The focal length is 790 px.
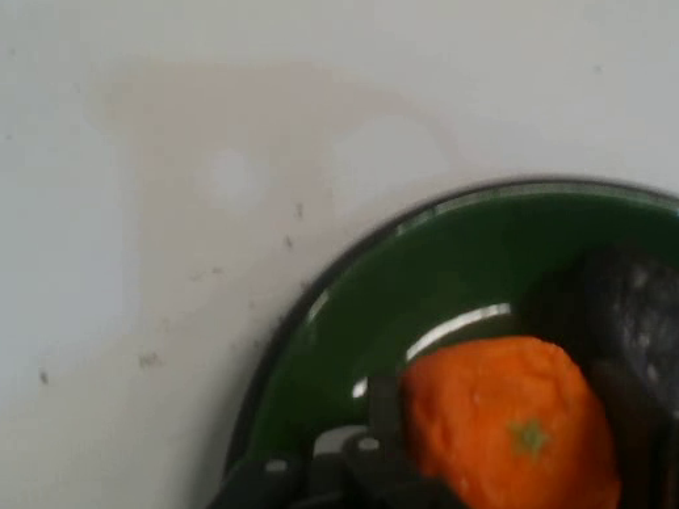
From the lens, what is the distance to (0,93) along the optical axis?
0.28 m

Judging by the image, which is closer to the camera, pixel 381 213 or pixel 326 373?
pixel 326 373

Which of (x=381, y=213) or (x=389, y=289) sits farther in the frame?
(x=381, y=213)

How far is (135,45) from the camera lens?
0.30m

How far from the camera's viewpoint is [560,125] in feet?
1.03

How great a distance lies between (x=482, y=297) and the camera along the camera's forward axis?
268 mm

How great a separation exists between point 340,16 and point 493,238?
0.12 metres

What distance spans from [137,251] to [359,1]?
0.14 metres

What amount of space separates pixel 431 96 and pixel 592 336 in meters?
0.12

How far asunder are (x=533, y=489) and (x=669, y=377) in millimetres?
96

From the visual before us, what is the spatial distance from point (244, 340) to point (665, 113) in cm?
19.8

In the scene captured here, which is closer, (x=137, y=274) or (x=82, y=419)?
(x=82, y=419)

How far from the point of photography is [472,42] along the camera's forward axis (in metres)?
0.33

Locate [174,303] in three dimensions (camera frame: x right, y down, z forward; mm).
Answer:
(-53, 16, 256)

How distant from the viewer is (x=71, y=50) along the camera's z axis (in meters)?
0.30

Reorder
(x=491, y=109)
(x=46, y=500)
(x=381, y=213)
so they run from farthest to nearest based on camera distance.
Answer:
(x=491, y=109), (x=381, y=213), (x=46, y=500)

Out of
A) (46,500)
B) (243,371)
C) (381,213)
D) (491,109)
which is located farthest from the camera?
(491,109)

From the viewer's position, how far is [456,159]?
30.0 cm

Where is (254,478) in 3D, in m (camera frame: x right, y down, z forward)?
(-0.014, 0.036, 0.127)

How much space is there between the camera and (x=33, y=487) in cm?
22.5

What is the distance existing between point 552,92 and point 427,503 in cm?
24.8

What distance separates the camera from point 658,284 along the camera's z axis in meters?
0.24

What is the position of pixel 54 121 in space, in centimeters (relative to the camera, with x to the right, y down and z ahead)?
(-9.9, -4.6, 28.1)
